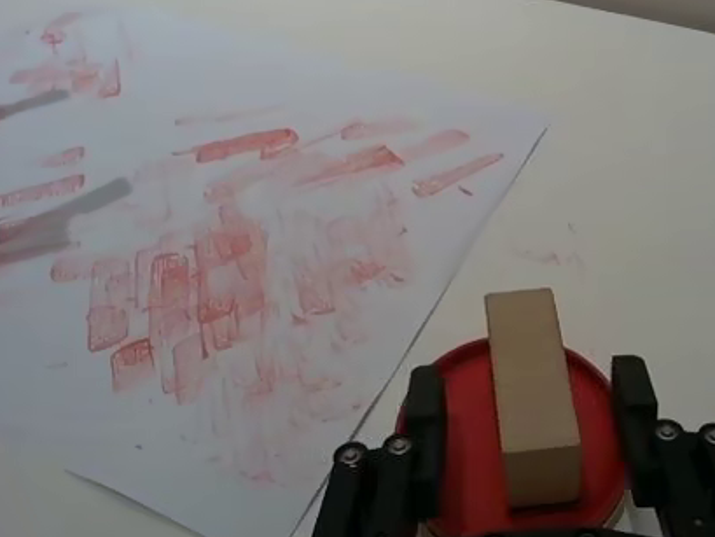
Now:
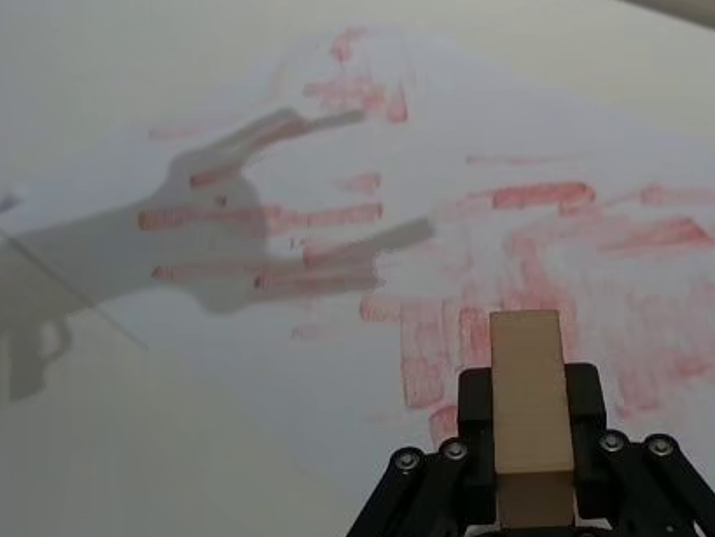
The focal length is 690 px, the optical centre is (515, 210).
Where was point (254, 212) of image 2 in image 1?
out of view
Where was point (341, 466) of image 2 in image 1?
[17, 413]
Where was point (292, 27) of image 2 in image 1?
[2, 17]
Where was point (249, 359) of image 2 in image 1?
out of view
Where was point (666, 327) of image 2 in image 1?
[349, 242]
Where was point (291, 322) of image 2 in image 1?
out of view
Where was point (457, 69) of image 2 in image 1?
[174, 40]
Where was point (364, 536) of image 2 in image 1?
on the gripper
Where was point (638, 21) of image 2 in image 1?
out of view
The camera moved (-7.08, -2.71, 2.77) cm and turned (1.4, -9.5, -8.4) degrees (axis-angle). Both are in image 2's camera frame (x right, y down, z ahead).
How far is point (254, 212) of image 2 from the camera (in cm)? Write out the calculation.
In image 1: out of view, so can't triangulate
Estimated depth ≈ 27.1 cm
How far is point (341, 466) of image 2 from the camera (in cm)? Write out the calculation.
In image 1: (17, 413)
Lens distortion: too large to triangulate
Estimated depth ≈ 19.5 cm
